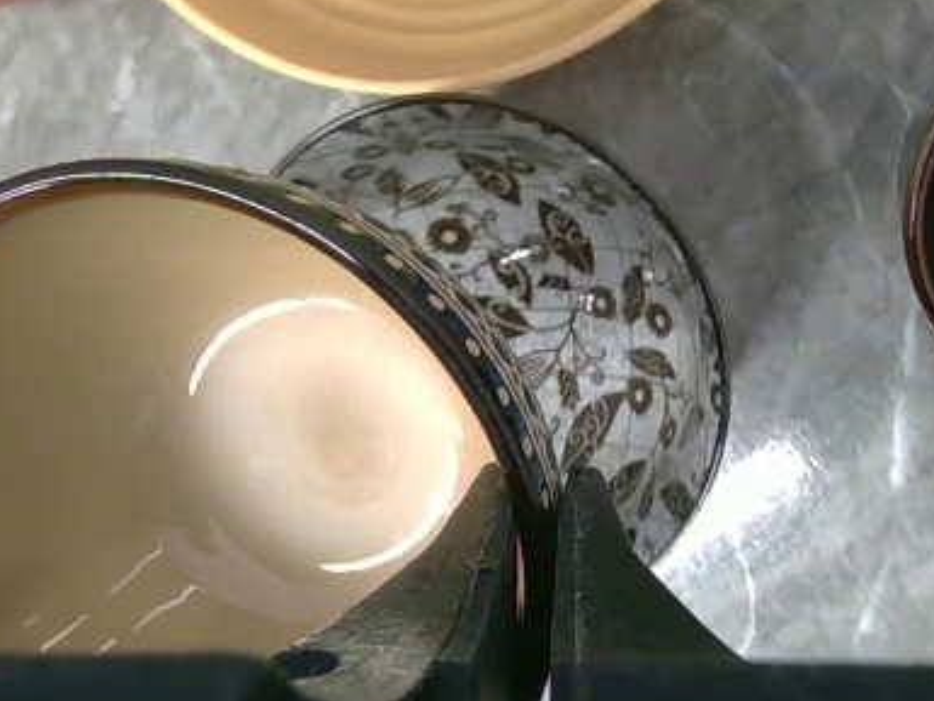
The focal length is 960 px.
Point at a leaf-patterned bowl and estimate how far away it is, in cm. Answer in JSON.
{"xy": [566, 253], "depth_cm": 16.6}
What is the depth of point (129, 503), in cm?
17.6
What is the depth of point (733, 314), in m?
0.241
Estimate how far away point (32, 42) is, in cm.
28.0
